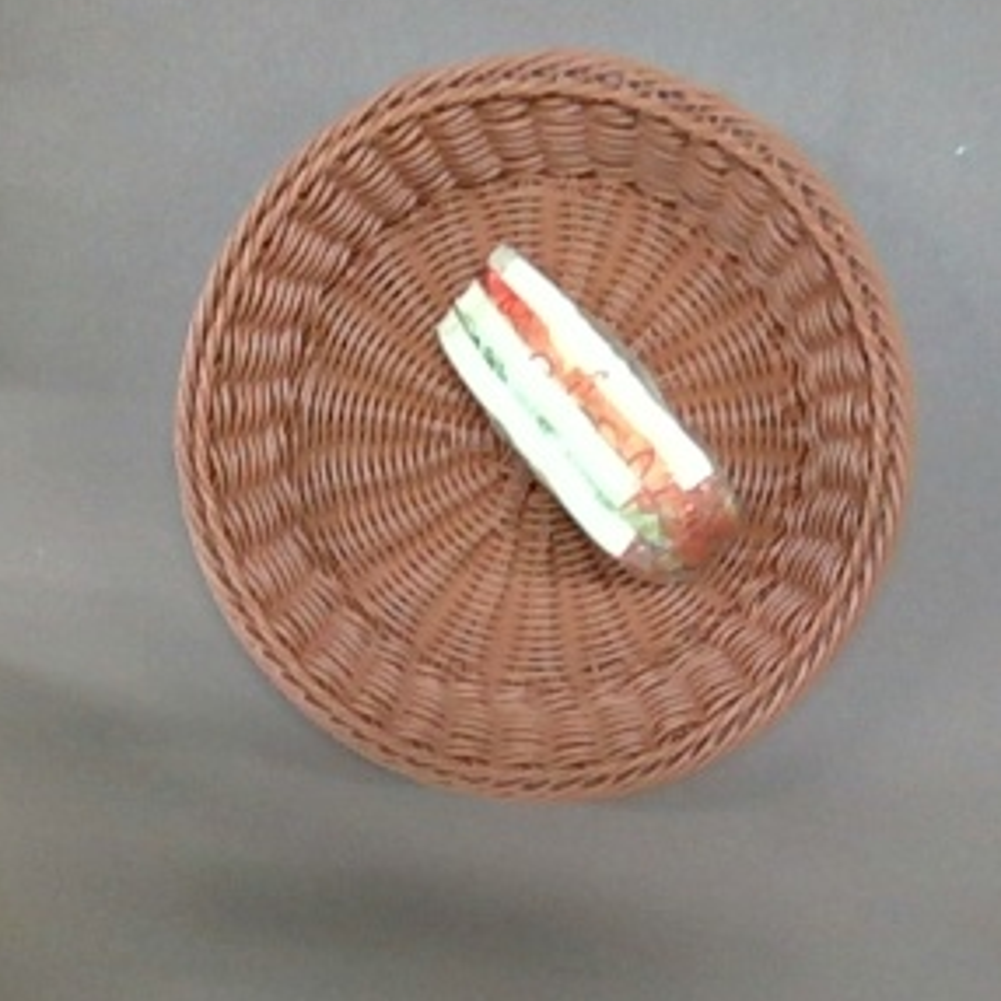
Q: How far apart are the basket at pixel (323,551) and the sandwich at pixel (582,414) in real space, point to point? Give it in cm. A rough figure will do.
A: Roughly 15 centimetres.
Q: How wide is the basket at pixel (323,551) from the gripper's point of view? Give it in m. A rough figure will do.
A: Roughly 0.29 metres.
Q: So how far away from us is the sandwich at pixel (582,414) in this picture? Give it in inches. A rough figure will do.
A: Roughly 19 inches.
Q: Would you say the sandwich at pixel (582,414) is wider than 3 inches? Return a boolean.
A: False
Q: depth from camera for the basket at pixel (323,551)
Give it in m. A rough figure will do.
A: Roughly 0.59 metres.
